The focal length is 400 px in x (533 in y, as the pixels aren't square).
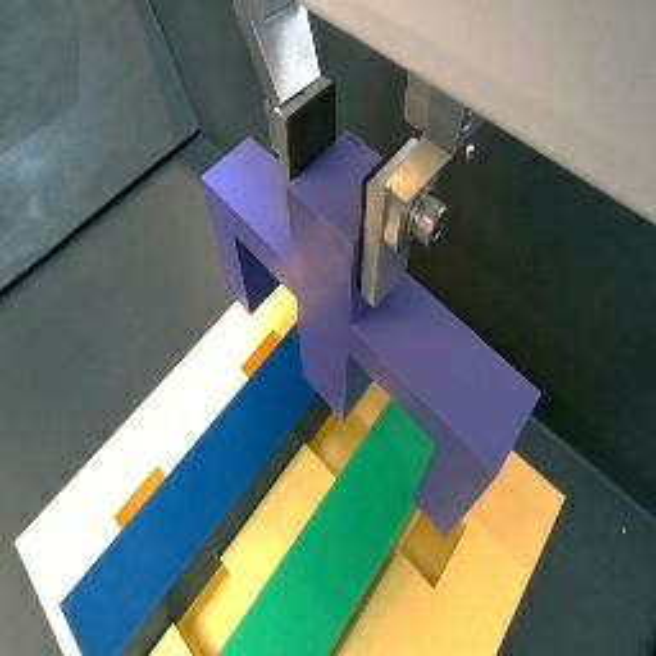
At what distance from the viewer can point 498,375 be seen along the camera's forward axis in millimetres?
150

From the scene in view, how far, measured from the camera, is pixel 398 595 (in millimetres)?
212

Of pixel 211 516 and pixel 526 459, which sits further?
pixel 526 459

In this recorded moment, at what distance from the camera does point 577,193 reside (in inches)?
8.70

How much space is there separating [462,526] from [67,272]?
0.40 m

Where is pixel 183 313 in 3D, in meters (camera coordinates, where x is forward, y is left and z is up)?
(0.370, 0.127, 0.010)

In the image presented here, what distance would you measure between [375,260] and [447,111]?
0.131 feet

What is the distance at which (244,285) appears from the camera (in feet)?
0.77

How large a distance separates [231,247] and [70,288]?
0.27 meters

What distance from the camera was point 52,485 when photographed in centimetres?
30.7

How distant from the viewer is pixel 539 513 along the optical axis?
22.4 centimetres

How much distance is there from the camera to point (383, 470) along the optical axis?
214 mm

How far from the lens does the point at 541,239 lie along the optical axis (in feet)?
0.82

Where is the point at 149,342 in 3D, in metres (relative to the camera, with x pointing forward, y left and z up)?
(0.359, 0.154, -0.010)

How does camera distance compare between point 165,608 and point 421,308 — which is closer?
point 421,308

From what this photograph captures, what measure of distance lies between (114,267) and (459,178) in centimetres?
33.1

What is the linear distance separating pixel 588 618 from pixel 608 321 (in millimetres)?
139

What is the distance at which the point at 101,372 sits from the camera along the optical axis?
1.143 feet

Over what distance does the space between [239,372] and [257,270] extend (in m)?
0.07

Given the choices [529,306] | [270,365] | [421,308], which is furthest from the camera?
[529,306]

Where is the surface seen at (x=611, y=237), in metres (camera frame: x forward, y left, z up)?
(0.218, -0.160, 0.037)

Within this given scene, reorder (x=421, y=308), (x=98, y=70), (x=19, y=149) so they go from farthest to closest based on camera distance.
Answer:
(x=98, y=70)
(x=19, y=149)
(x=421, y=308)

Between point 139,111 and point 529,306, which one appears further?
point 139,111
